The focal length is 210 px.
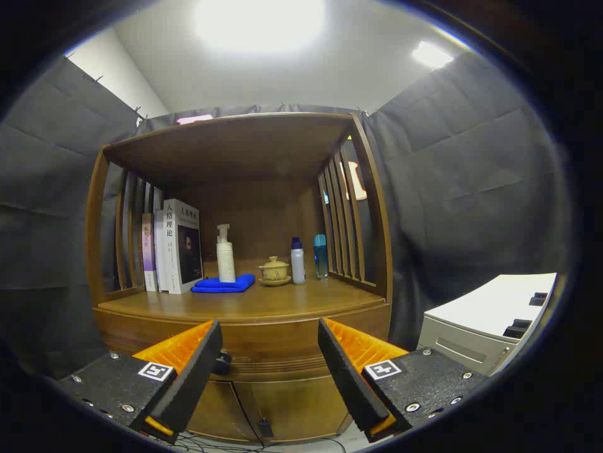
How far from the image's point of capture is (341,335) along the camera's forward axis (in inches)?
4.69

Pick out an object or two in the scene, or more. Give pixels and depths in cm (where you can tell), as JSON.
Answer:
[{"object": "small dark knob", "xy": [223, 362]}, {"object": "tabletop stand upright books", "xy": [178, 245], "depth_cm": 43.5}, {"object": "white pump bottle", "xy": [225, 255], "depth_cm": 51.2}, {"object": "brown wooden cabinet", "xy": [244, 343], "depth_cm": 25.2}, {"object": "folded blue cloth", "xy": [219, 287], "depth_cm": 44.7}, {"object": "small yellow lidded teacup", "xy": [274, 270], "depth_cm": 50.1}]

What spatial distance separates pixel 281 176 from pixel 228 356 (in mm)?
576

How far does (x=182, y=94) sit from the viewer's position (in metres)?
1.922

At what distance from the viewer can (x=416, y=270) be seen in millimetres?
1018

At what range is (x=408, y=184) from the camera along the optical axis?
1115 millimetres

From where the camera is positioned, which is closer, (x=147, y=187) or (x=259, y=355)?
(x=259, y=355)

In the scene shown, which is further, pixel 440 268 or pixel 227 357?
pixel 440 268

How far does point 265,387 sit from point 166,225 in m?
0.465

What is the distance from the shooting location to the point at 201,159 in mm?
442

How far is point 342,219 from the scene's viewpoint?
504 mm

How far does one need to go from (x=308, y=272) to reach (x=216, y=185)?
0.444 m

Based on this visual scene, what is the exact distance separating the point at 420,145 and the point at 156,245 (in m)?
1.434

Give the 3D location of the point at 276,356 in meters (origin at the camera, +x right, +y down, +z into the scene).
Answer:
(-0.030, 0.228, 0.255)

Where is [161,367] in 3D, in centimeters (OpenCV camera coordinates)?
(-6.1, 7.5, 5.5)

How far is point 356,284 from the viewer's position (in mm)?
418

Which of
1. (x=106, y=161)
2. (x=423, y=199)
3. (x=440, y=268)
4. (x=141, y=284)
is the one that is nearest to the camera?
(x=106, y=161)

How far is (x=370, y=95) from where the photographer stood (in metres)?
2.096
